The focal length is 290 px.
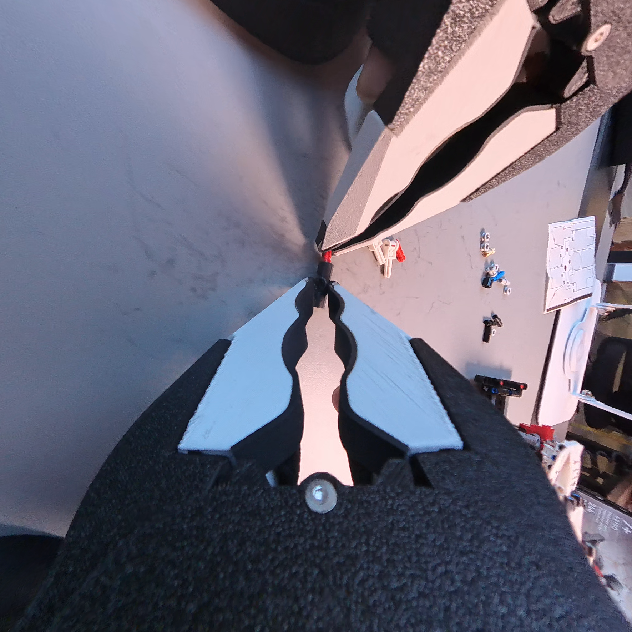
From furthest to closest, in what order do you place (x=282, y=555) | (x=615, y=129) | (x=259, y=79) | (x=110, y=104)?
(x=615, y=129) > (x=259, y=79) > (x=110, y=104) > (x=282, y=555)

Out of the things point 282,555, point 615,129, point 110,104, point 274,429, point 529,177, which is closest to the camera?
point 282,555

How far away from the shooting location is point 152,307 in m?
0.12

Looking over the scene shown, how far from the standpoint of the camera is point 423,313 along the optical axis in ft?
0.70

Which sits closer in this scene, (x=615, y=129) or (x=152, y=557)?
(x=152, y=557)

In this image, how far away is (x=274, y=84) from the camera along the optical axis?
129 mm

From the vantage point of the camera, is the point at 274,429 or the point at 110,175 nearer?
the point at 274,429

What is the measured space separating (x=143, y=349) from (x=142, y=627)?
3.72 inches

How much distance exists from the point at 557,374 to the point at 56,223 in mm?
530

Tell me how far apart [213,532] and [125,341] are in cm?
9.0

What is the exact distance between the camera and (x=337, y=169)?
154 millimetres

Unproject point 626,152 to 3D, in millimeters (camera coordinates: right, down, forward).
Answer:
(435, -229, 383)

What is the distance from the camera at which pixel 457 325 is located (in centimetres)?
24.1

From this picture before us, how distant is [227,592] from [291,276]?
0.12m

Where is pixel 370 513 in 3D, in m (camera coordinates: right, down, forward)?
(0.010, 0.034, 0.050)

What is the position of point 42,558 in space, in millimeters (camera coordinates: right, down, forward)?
(-94, 83, 104)

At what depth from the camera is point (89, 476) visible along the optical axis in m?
0.11

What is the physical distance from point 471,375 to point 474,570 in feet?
0.84

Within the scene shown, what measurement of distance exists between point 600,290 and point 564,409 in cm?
20.0

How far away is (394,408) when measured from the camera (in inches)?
2.84

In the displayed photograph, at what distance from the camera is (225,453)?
0.211 feet

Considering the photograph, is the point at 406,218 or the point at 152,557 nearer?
the point at 152,557

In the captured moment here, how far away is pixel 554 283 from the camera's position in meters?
0.33
